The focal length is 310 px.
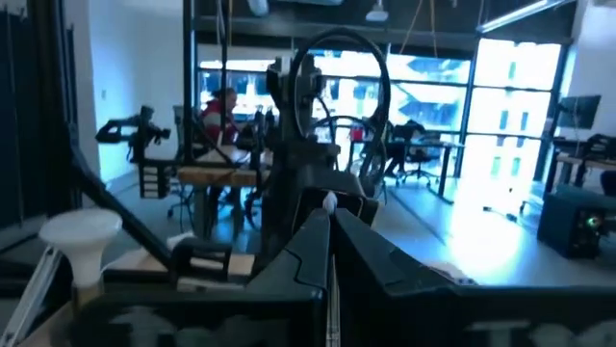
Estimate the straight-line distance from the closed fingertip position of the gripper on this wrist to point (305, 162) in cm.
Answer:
16.0

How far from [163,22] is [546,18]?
190.52 inches

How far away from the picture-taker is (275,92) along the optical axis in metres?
0.412

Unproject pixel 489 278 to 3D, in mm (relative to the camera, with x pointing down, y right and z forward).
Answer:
(774, 1329, 2251)

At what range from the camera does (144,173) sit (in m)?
1.616

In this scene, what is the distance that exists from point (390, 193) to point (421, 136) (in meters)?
0.864

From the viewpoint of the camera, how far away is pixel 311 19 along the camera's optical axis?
4118 mm

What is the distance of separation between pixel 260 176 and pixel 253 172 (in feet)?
0.184

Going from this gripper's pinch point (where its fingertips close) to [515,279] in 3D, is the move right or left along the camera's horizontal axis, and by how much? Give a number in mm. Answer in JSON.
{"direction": "right", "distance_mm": 1512}

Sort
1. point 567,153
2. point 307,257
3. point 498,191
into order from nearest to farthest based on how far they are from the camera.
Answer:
point 307,257, point 567,153, point 498,191

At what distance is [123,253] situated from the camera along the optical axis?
64.7 centimetres

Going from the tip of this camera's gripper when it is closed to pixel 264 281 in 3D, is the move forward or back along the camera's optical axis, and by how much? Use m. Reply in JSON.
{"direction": "back", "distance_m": 0.049}

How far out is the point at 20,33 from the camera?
7.953 feet

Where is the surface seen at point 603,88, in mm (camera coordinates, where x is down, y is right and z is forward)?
(-895, 3219, 3365)

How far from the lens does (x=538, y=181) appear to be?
4.025 meters

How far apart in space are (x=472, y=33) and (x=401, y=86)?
1136 mm

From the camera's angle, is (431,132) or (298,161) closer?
(298,161)

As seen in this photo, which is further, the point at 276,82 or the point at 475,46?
the point at 475,46

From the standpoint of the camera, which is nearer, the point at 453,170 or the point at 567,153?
the point at 567,153

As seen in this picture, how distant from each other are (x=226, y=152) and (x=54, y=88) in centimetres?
135.9

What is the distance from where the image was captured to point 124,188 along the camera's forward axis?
11.649 feet

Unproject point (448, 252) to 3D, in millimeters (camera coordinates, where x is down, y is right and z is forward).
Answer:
(683, 1202, 2639)

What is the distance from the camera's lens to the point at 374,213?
0.708 feet

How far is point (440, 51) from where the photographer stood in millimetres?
4255

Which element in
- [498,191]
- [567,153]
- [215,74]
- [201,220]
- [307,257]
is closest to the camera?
[307,257]

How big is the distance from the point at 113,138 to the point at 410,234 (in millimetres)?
2544

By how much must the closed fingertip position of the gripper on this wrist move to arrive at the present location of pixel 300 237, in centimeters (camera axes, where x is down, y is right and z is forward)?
(-0.1, -1.2, -2.8)
